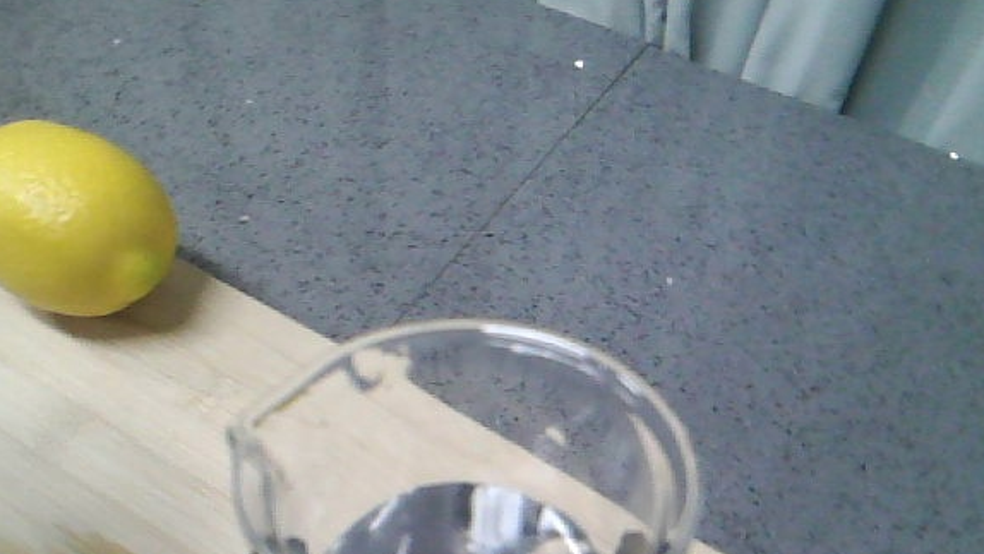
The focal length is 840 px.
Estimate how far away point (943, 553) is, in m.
0.311
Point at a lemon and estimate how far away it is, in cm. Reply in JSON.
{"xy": [57, 211], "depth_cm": 27.7}
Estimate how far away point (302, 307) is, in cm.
36.0
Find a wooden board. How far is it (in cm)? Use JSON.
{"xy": [69, 434], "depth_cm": 28.8}
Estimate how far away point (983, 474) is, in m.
0.336
